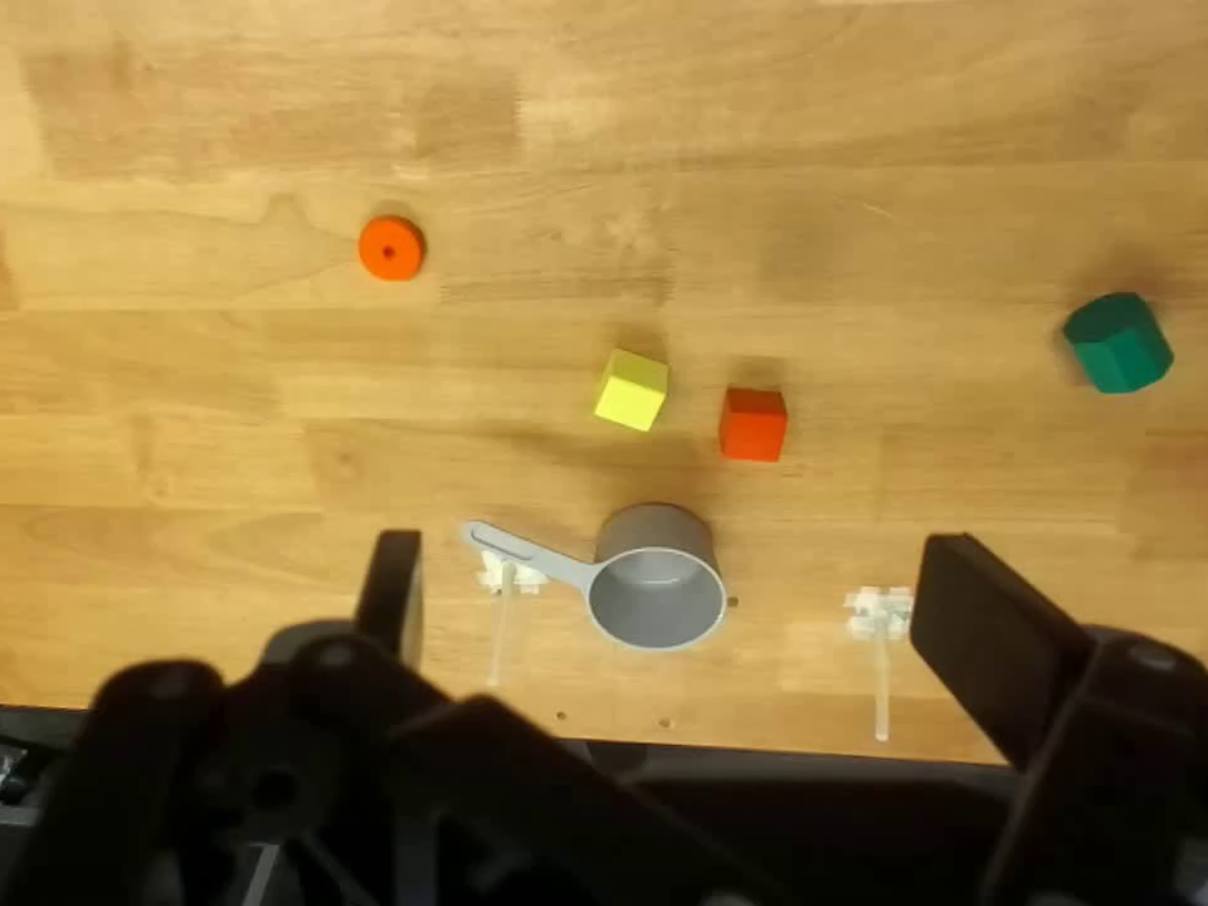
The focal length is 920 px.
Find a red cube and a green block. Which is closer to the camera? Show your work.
Red cube: pixel (753, 427), depth ≈ 52.9 cm
Green block: pixel (1118, 342), depth ≈ 46.8 cm
Depths: 46.8 < 52.9
Closer: green block
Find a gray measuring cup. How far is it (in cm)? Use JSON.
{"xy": [658, 593], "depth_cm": 62.3}
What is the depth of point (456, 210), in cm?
51.2
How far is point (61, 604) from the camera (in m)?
0.726
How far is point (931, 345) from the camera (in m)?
0.521
